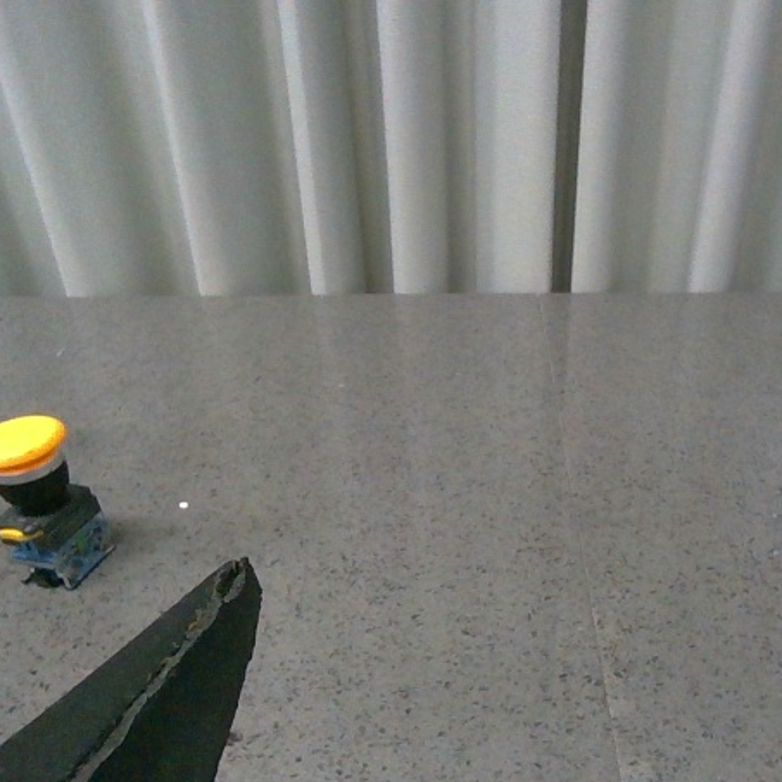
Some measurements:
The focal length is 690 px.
fingertip-to-yellow cap at x=19, y=444 distance - 28 centimetres
